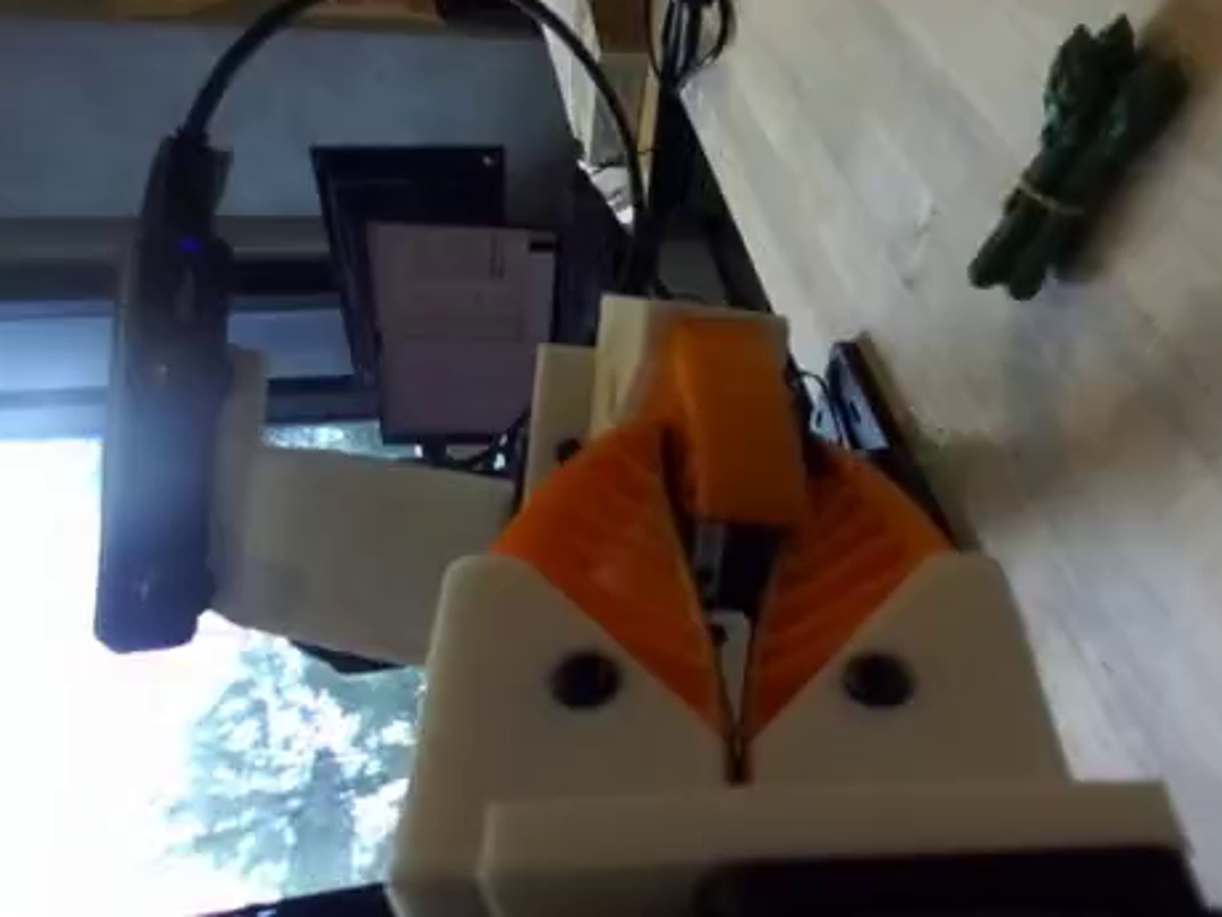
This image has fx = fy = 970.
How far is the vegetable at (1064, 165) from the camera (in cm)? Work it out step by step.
True size ≈ 9.0 cm
Edges: (992, 287), (1138, 43)
Size in pixels = √((1138 − 992)² + (287 − 43)²) = 284 px
Depth = focal length × true size / size in pixels = 970 × 9.0 / 284 = 30.7 cm
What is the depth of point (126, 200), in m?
2.81
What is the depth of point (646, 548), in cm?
16.7
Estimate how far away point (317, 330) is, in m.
3.19
